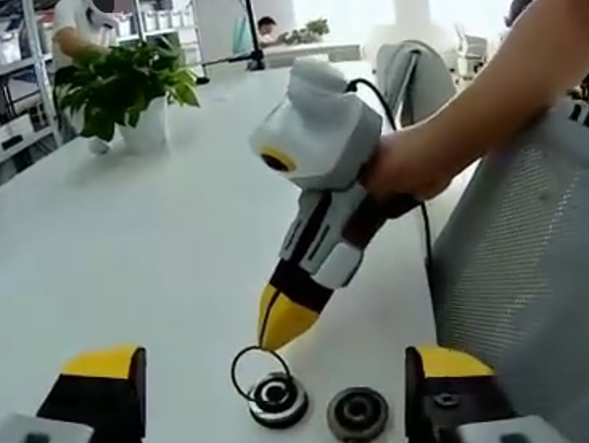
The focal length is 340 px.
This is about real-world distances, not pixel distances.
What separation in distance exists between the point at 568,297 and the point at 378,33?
5.775 meters

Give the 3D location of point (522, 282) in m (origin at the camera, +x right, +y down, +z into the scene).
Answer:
(0.176, 0.051, 0.218)

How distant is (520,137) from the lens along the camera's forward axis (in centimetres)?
24.3

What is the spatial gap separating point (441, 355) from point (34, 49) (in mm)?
2732

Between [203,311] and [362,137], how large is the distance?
0.754 ft

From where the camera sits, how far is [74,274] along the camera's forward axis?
1.295 feet

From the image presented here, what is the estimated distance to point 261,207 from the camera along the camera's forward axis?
49.2cm

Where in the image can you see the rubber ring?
(238,371)

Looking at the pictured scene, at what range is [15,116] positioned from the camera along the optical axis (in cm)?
199.3

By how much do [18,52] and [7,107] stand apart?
603 mm

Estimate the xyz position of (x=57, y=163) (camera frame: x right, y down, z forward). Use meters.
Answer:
(-0.763, -0.171, 0.887)

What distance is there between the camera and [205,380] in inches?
10.14

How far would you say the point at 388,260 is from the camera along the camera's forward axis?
35.8 centimetres

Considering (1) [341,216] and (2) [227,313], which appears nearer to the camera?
(1) [341,216]

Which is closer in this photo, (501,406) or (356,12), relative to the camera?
(501,406)

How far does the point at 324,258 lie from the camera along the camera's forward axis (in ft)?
0.704

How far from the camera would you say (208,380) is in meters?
0.257

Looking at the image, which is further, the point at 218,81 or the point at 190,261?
the point at 218,81

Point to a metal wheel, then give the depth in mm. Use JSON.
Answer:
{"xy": [280, 406], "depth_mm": 214}
